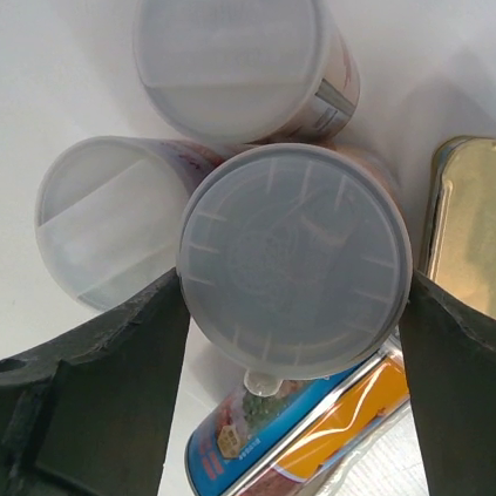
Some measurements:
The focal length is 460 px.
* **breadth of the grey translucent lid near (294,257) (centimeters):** 6.3
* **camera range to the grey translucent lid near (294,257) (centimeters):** 12.3
